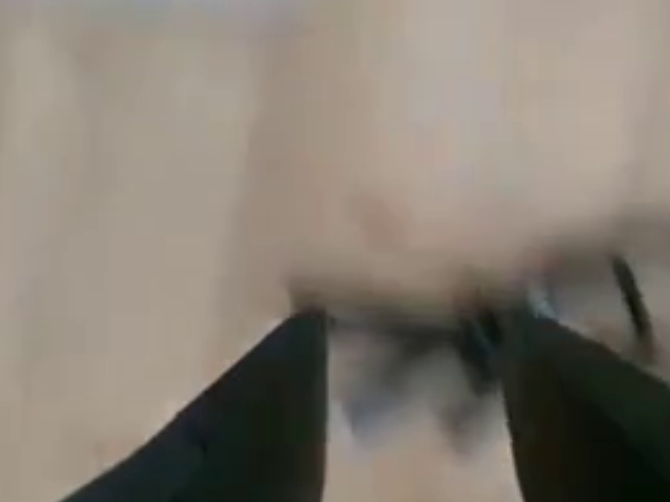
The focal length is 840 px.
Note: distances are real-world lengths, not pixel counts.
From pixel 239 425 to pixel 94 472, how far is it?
0.937ft

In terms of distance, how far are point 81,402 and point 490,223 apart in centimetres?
17.4

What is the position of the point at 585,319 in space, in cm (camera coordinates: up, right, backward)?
(-2.6, 9.8, -32.9)

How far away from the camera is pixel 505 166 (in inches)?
12.65

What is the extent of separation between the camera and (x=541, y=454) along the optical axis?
0.09m

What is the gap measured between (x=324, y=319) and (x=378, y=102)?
0.09 m

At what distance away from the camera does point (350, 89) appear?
1.038ft

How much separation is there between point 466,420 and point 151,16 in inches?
7.79

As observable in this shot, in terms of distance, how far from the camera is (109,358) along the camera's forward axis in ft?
1.07

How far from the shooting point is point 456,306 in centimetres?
32.8

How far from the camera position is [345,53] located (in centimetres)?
31.5

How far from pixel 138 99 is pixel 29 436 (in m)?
0.14

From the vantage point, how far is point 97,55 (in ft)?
1.03

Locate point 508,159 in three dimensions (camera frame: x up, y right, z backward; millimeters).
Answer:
(36, 67, -321)

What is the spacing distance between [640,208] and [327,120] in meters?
0.13

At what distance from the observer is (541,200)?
323 millimetres

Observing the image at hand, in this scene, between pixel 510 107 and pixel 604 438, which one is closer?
pixel 604 438

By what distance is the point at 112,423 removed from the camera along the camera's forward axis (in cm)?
33.0

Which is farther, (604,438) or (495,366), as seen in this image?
(495,366)

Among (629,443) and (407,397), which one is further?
(407,397)

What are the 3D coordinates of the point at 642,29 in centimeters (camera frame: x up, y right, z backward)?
(8.5, 11.8, -31.7)
